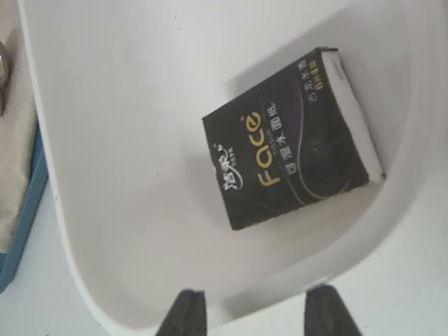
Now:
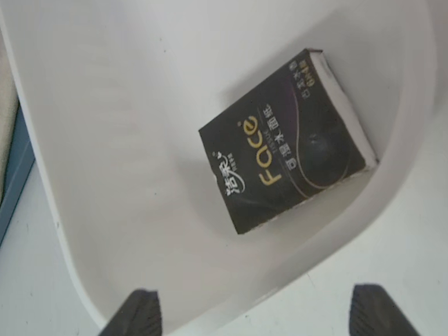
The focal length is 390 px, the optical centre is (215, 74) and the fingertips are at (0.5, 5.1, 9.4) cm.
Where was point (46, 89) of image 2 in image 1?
[59, 64]
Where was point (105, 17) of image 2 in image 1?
out of view
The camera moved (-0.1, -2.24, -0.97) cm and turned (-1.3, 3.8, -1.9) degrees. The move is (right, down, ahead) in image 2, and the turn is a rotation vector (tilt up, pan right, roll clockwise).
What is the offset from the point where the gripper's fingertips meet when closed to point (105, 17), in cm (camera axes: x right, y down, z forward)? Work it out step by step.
In image 1: out of view, so can't triangulate
Depth by eye ≈ 23.5 cm
Right of the camera ≈ -6.7 cm
Down from the camera ≈ -3.2 cm
Offset = (right, down, depth) − fingertips = (-6.7, -3.2, 23.5) − (0.5, 5.1, 9.4) = (-7.2, -8.3, 14.1) cm
Between the fingers? no
